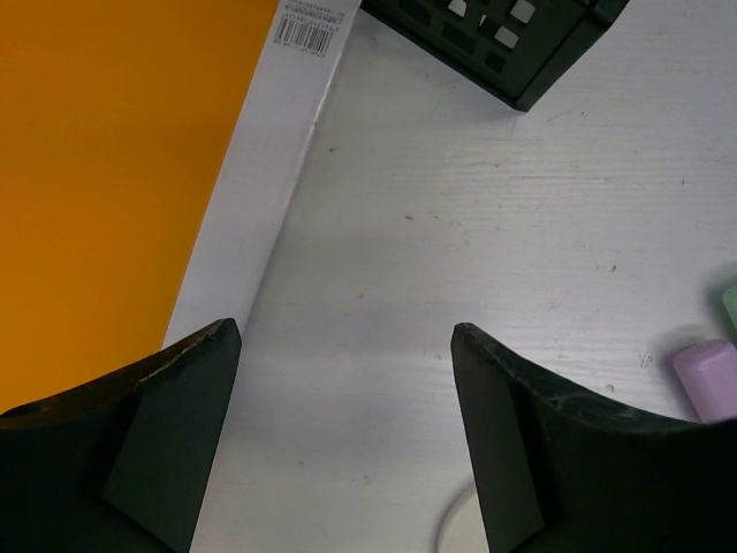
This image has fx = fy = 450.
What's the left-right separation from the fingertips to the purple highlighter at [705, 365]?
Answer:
14.9 centimetres to the right
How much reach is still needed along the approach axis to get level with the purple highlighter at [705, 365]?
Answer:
1.0 centimetres
